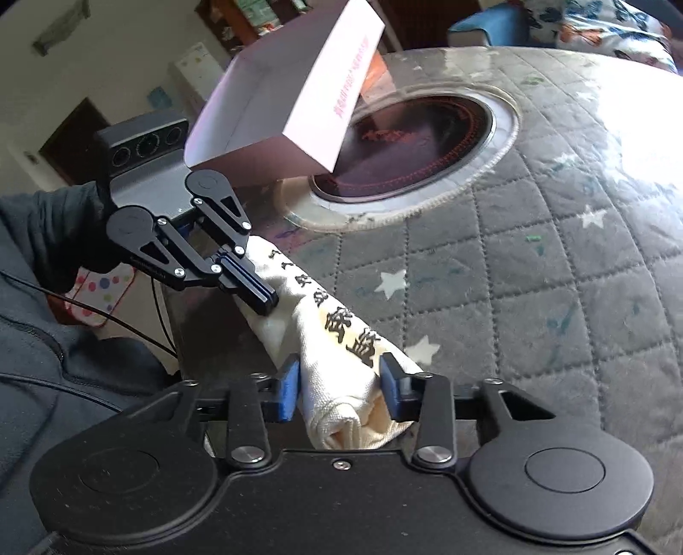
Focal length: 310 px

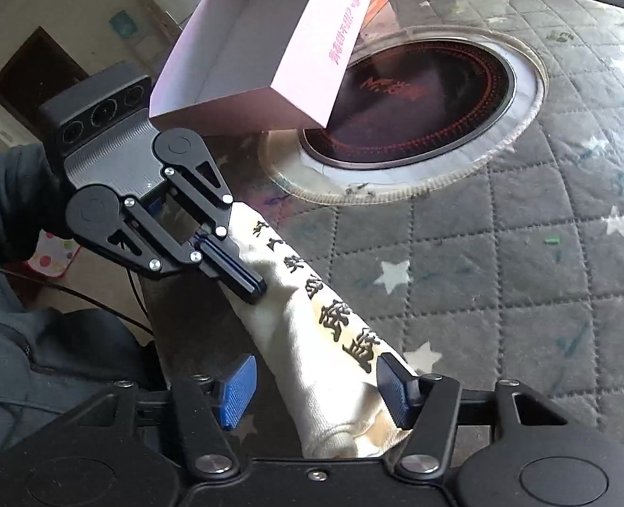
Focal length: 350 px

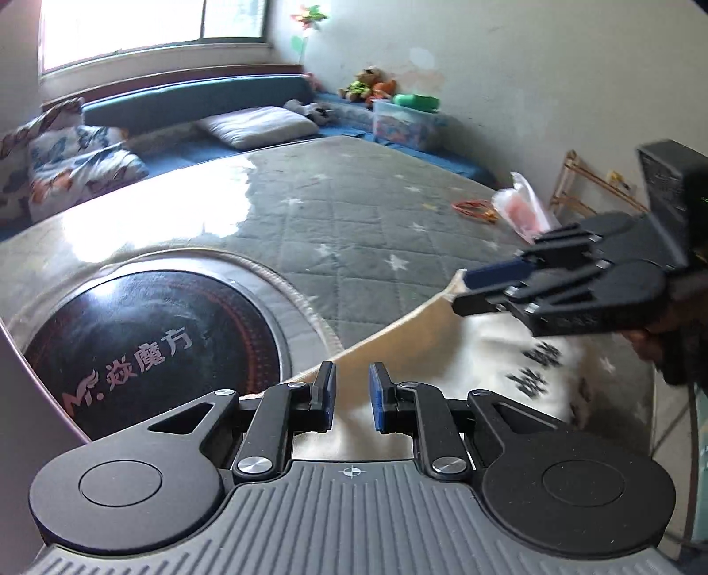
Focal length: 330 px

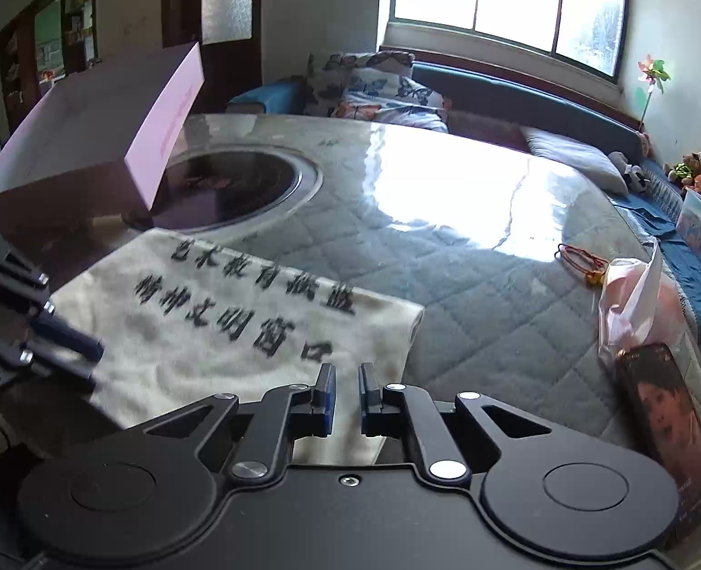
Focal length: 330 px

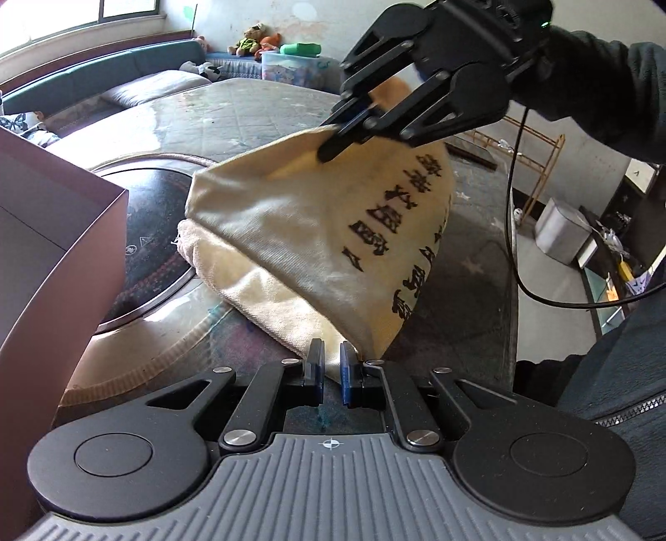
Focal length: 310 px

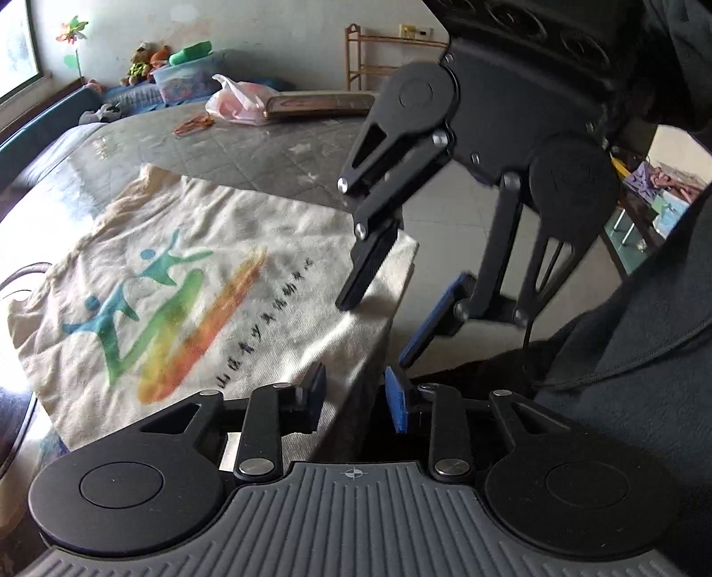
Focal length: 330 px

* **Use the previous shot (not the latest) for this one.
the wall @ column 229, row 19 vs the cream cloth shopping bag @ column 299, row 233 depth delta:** 164.2 cm
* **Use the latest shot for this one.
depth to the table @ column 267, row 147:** 36.0 cm
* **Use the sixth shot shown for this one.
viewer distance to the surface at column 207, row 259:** 23.4 cm
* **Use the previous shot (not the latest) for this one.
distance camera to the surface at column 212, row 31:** 192.2 cm
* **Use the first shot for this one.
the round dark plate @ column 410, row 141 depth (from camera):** 34.3 cm
